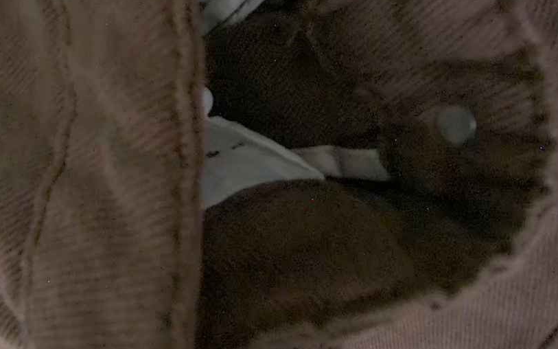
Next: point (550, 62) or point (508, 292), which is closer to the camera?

point (550, 62)

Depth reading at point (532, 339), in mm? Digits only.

158

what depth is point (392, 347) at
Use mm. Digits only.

178

